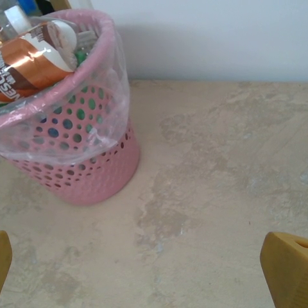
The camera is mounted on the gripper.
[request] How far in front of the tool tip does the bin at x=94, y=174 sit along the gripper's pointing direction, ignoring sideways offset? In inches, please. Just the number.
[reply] 10.3
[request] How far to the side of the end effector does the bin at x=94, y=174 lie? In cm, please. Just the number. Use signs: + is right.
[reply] -6.5
